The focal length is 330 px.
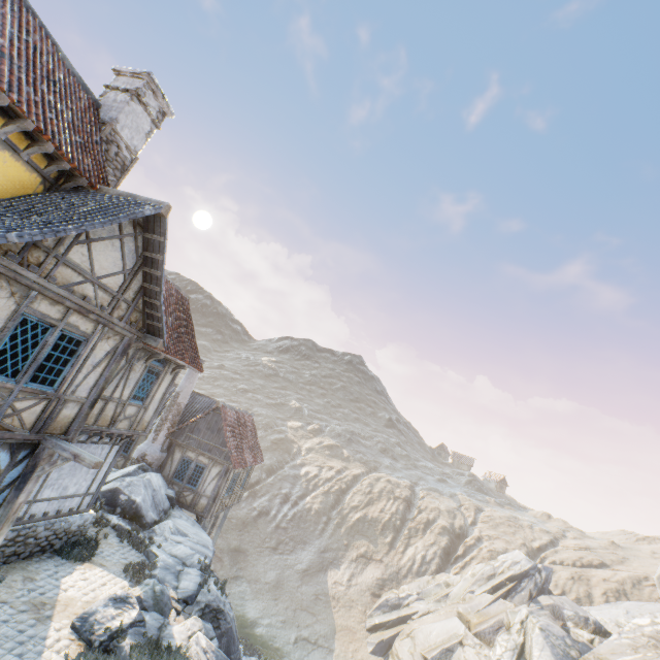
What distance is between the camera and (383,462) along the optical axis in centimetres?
6962

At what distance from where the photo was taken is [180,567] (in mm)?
12164

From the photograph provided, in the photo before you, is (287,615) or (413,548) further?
(413,548)

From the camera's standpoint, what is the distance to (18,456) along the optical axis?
7.30 metres

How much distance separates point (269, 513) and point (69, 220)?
43.5m

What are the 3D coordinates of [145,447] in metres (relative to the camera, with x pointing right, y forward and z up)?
(-10.69, 19.17, -6.80)

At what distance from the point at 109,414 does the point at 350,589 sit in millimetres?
35109

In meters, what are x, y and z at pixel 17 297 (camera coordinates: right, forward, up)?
(-5.90, 6.22, 0.61)

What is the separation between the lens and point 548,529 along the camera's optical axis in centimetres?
5450

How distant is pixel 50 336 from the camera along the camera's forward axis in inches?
276

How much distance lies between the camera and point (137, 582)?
10773 mm

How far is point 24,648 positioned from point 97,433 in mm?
5217

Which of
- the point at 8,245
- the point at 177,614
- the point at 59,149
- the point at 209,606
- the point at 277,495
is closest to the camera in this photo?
the point at 8,245

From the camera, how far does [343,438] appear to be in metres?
73.0

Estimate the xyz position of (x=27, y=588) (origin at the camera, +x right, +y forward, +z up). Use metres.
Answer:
(-8.05, 8.78, -6.87)

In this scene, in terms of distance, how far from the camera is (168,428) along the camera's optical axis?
779 inches

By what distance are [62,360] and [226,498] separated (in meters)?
16.4

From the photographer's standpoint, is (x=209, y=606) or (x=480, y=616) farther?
(x=480, y=616)

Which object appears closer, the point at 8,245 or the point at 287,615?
the point at 8,245

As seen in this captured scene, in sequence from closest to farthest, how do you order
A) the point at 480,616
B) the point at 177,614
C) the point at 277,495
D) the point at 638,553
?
the point at 177,614 → the point at 480,616 → the point at 277,495 → the point at 638,553

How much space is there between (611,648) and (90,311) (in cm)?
3428

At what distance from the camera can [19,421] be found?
694cm

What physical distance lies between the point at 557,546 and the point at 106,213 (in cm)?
6538
